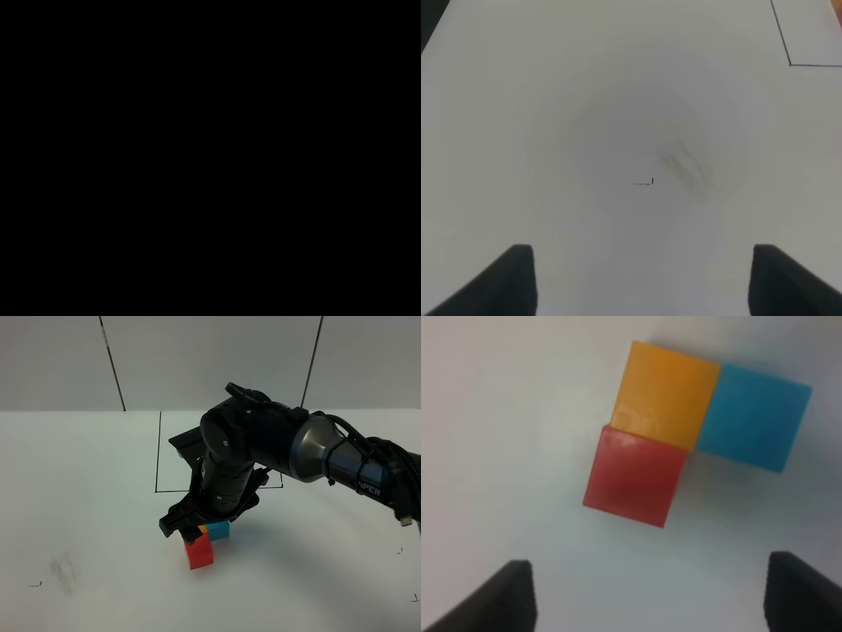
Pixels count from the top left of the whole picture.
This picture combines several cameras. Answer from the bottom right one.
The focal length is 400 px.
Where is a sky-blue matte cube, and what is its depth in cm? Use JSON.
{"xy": [753, 416], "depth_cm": 17.8}
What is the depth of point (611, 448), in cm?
18.5
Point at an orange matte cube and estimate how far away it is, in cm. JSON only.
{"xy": [667, 393], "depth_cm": 17.7}
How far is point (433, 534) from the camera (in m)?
0.243
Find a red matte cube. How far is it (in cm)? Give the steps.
Location: (635, 476)
Endpoints: (593, 464), (675, 490)
Size in the image = sqrt((675 - 593)^2 + (490 - 464)^2) = 86 px
Physical size: about 4.0 cm
Depth = focal length * physical size / size in the image = 400 * 4.0 / 86 = 18.6 cm
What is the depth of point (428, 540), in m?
0.244
